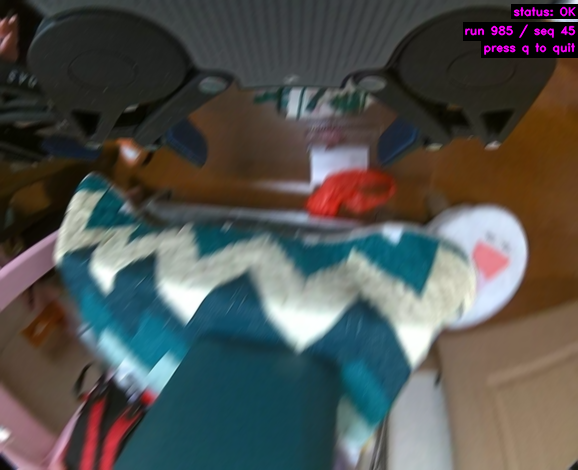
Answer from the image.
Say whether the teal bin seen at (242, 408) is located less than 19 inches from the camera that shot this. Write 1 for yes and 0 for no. 1
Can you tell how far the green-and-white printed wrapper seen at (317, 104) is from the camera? Roughly 20.1 inches
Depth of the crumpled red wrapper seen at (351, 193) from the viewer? Roughly 23.0 inches
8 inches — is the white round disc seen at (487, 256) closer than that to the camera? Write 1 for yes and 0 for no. 0
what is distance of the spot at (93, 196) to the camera Roughly 18.6 inches
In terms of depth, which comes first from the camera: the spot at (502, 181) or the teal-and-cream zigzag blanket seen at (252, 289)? The teal-and-cream zigzag blanket seen at (252, 289)
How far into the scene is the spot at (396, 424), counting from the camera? Roughly 22.3 inches
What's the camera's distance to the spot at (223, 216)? Roughly 22.6 inches
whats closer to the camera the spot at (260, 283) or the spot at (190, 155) The spot at (190, 155)
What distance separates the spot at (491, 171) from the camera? Roughly 20.1 inches
